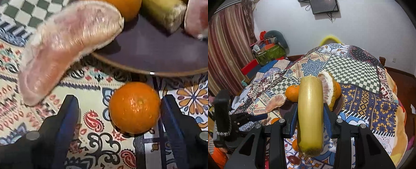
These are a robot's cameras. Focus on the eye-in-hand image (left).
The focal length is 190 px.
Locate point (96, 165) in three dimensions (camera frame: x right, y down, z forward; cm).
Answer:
(-0.6, 5.7, 12.4)

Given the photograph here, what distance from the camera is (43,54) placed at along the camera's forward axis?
0.459ft

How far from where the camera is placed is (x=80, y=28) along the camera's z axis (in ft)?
0.462

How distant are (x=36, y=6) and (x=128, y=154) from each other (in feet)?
0.572

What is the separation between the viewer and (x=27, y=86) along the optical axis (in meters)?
0.139

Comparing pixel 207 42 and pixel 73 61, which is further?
pixel 207 42

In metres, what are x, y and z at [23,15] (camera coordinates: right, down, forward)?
(-0.086, -0.068, 0.178)

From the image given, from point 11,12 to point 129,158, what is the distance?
0.565 ft

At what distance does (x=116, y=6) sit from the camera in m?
0.159

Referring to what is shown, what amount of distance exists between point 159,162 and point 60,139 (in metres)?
0.079

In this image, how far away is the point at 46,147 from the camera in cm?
8.2

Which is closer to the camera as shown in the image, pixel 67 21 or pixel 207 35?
pixel 67 21

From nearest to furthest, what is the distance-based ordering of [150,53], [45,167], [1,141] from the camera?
[45,167] < [1,141] < [150,53]

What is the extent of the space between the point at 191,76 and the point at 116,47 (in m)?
0.074

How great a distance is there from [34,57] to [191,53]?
0.137 metres

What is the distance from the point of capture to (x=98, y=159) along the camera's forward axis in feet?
0.416

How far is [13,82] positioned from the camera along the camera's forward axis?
5.85 inches

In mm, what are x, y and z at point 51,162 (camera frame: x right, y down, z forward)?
(-23, 34, 75)

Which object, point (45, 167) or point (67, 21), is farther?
point (67, 21)

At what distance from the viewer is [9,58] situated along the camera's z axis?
0.512 feet

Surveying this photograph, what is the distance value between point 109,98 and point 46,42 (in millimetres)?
66

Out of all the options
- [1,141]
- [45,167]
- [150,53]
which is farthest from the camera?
[150,53]

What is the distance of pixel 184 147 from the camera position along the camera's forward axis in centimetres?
7.8
